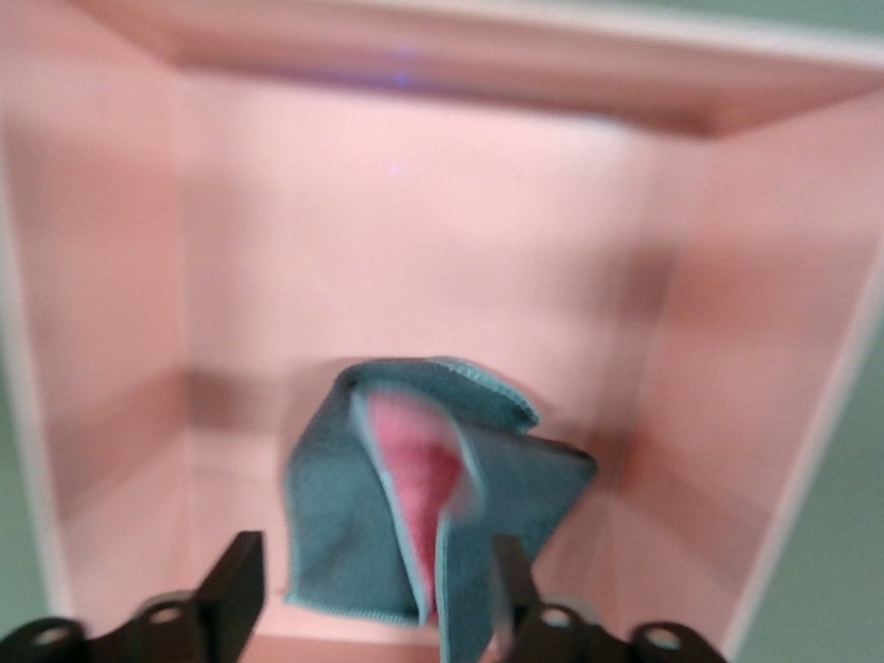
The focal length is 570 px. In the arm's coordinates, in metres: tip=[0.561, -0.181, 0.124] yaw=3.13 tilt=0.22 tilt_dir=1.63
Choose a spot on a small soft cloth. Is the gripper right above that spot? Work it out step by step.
Small soft cloth: at (417, 462)
Going straight down, the gripper lands at: (388, 423)
Error right in the image ≈ 0.012 m
Error up in the image ≈ -0.017 m
Image right, in the arm's axes = (cos(yaw), sin(yaw)) = (cos(3.13), sin(3.13)) = (-1.000, 0.012)
Image up, in the arm's axes = (-sin(yaw), cos(yaw)) = (-0.012, -1.000)
Move = error right × image right + error up × image up = 0.012 × (-1.000, 0.012) + (-0.017) × (-0.012, -1.000) = (-0.012, 0.017) m
Goal = tip + move = (0.561, -0.181) + (-0.012, 0.017) = (0.549, -0.164) m
Length of the move = √((-0.012)² + 0.017²) = 0.021 m
Lined up (within 0.02 m)? 0.021 ≥ 0.02, so no
